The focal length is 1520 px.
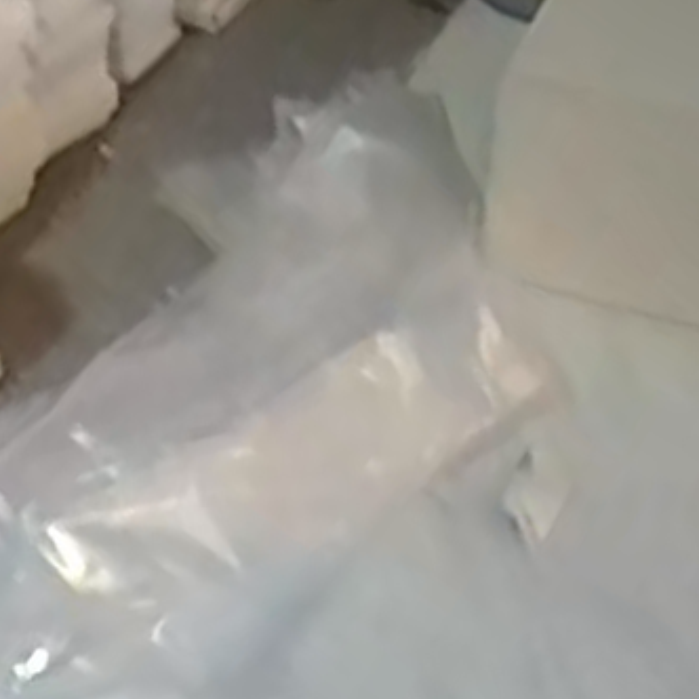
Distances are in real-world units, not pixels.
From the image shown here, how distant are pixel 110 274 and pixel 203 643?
1.019 ft

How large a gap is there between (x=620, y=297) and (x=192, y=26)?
0.39m

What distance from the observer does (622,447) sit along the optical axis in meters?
0.77

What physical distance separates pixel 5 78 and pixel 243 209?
0.15m

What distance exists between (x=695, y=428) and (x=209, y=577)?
26.7 centimetres

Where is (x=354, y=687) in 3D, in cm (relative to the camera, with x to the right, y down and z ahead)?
(0.2, 14.4, 64.6)

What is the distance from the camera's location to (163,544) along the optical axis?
0.68m

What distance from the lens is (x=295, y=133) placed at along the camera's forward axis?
941 millimetres

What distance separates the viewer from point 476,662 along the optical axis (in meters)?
0.66

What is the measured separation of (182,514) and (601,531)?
197 millimetres

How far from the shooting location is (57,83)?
0.96 metres

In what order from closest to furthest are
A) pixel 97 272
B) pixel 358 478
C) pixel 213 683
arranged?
pixel 213 683
pixel 358 478
pixel 97 272

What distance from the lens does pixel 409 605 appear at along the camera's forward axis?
2.233ft

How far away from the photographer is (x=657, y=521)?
0.72 m

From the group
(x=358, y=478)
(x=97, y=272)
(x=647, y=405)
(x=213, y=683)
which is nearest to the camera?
(x=213, y=683)

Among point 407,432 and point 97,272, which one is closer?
point 407,432

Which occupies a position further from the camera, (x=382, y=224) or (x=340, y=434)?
(x=382, y=224)

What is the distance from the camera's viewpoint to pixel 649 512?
2.371 feet

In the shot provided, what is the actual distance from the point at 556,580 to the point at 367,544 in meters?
0.09

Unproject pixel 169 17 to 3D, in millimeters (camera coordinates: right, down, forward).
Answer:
(-126, -236, 1121)

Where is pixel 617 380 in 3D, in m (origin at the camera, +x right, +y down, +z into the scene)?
(0.144, 0.016, 0.810)

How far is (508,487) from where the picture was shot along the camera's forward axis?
74.4cm

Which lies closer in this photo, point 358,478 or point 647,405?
point 358,478
